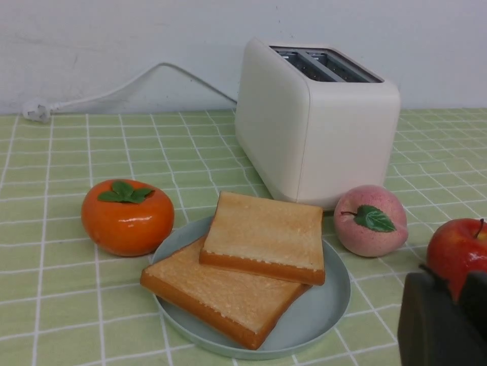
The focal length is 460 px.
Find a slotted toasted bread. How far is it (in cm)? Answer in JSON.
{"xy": [264, 237], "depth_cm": 43.3}
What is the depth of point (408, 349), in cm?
10.7
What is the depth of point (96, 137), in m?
0.641
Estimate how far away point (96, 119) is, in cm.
69.4
